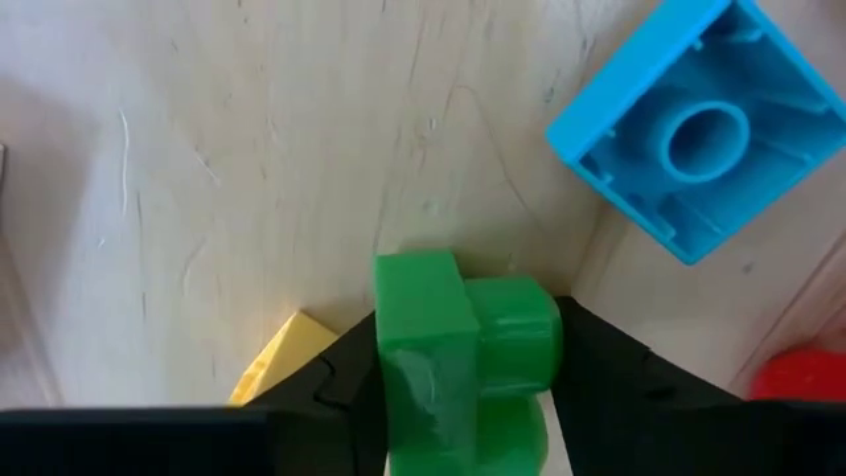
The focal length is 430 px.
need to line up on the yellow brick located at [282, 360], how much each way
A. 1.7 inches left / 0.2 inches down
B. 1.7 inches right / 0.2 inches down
A.
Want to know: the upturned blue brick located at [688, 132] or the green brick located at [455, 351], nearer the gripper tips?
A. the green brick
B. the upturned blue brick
A.
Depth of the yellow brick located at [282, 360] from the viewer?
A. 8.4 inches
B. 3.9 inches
B.
